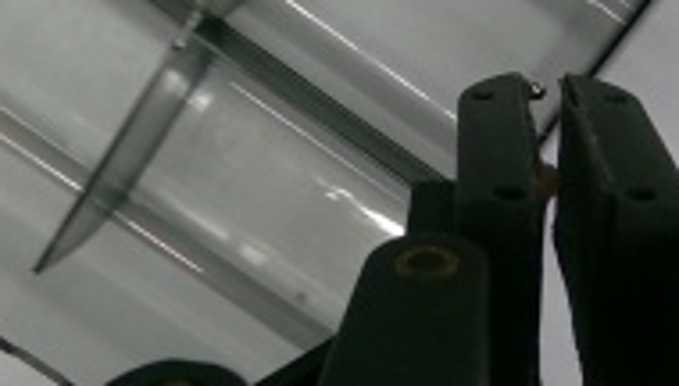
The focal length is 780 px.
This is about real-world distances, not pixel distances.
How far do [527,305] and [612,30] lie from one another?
0.097 metres

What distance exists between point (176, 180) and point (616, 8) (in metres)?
0.103

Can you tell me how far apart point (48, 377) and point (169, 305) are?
0.038 m

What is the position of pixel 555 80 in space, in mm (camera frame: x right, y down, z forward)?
(46, -24, 159)

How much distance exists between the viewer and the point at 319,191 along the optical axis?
17.7 centimetres

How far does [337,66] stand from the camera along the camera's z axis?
16.8 cm

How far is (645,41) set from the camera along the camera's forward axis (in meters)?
0.152

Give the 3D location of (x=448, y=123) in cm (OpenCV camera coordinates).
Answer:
(2.4, -1.5, 16.6)

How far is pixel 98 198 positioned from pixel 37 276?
0.026m

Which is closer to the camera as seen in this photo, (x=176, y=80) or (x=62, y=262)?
(x=176, y=80)

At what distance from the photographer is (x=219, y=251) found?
18.6cm

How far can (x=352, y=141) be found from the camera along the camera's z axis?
172 mm

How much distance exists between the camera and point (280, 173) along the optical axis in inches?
6.99

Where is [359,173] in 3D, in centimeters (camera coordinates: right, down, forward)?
(0.5, -0.5, 17.4)

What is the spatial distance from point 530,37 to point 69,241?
11.5 centimetres

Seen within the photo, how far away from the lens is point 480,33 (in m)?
0.159

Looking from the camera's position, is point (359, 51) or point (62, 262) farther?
point (62, 262)

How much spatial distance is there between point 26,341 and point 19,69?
66 millimetres

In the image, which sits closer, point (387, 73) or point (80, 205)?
point (387, 73)

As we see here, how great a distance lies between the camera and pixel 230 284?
188 mm

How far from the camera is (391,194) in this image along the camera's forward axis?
174mm
